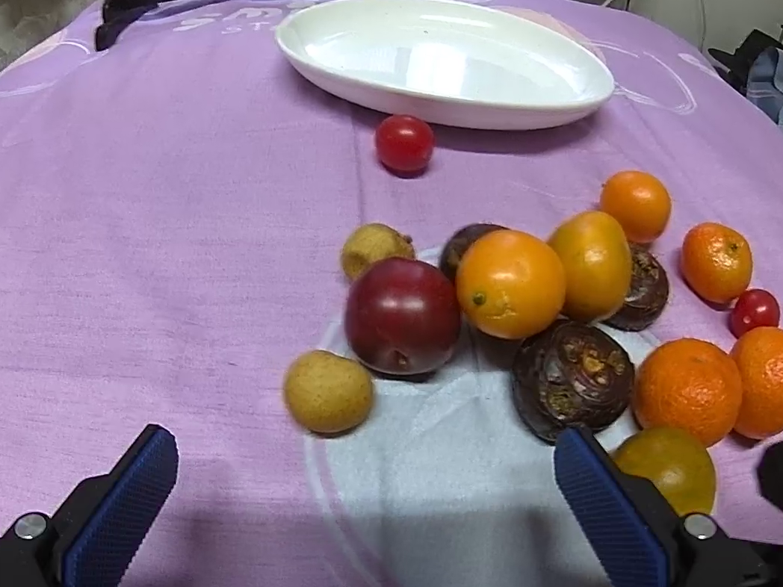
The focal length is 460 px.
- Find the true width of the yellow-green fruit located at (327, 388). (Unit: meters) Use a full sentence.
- The yellow-green fruit located at (327, 388) is roughly 0.028m across.
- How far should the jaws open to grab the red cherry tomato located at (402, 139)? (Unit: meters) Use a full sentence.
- The red cherry tomato located at (402, 139) is approximately 0.030m in width.
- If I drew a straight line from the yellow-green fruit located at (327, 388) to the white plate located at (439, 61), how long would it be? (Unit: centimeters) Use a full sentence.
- The yellow-green fruit located at (327, 388) and the white plate located at (439, 61) sit about 30.4cm from each other.
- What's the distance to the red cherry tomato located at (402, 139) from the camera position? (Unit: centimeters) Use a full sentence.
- The distance between the lens and the red cherry tomato located at (402, 139) is 21.6cm.
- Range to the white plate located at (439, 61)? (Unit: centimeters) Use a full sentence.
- The camera is separated from the white plate located at (439, 61) by 33.0cm.
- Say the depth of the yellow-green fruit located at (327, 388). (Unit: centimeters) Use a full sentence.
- The camera sees the yellow-green fruit located at (327, 388) at a depth of 13.2cm.
